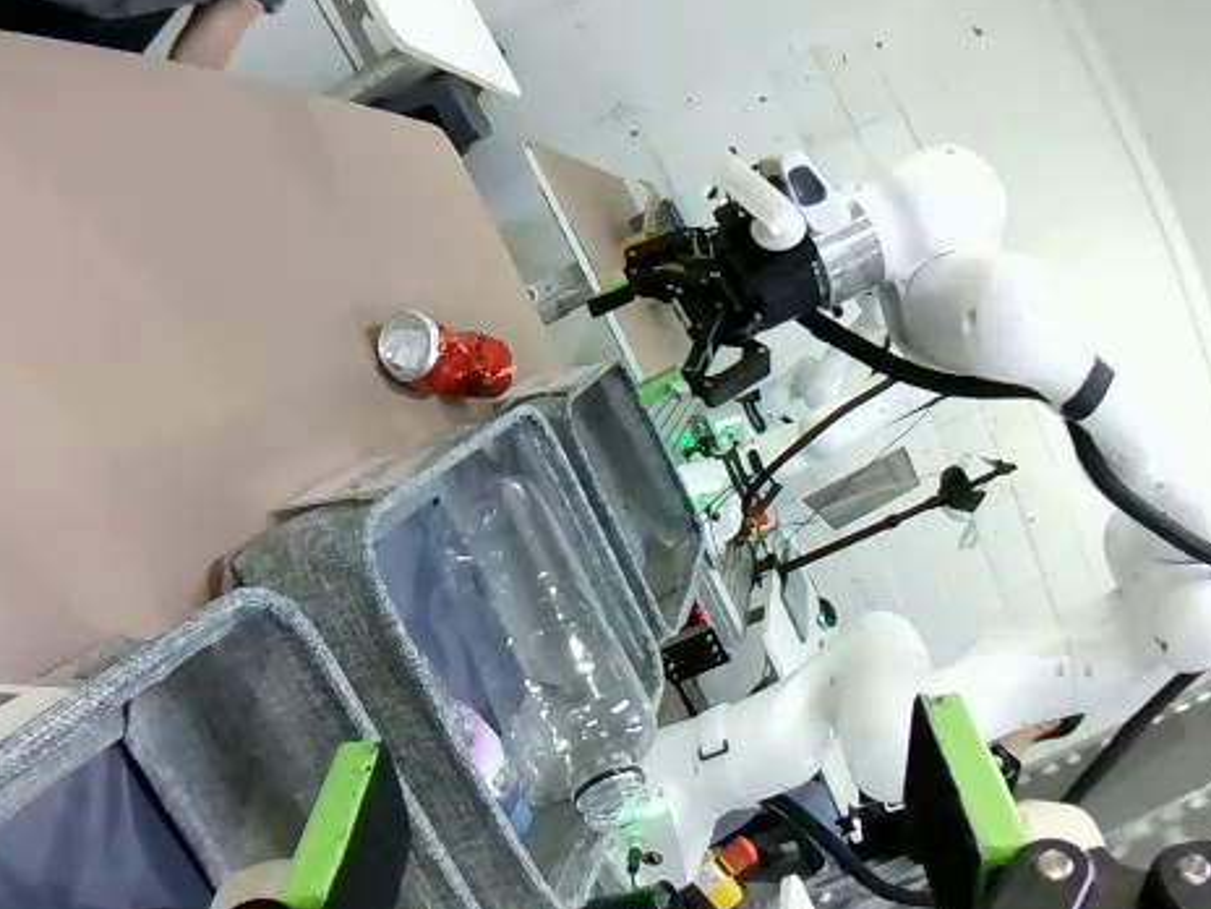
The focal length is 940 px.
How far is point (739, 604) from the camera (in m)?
2.287
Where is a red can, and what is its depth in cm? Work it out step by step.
Position in the image: (444, 361)
Edges: (433, 393), (454, 331)
Span in the image = sqrt((454 - 433)^2 + (393 - 331)^2) = 65 px
True span: about 4.8 cm
Distance from the camera = focal length * true span / span in the image = 940 * 4.8 / 65 = 69.4 cm
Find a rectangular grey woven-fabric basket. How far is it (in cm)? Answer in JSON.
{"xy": [230, 709], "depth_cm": 34.6}
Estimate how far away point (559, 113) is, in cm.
378.7
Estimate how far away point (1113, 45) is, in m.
2.609
